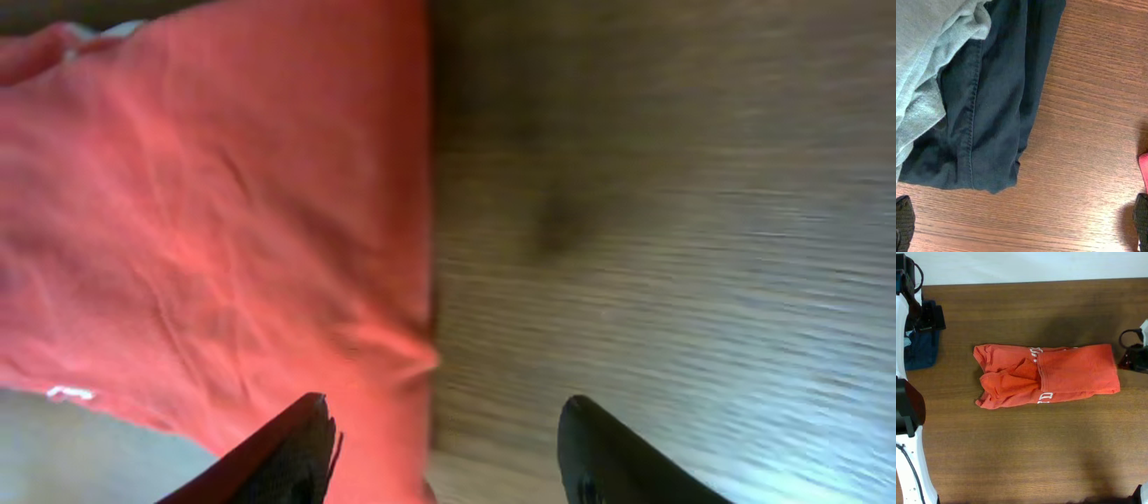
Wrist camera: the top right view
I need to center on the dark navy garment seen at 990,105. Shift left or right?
Left, no doubt.
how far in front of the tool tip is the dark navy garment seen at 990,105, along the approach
3.7 in along the approach axis.
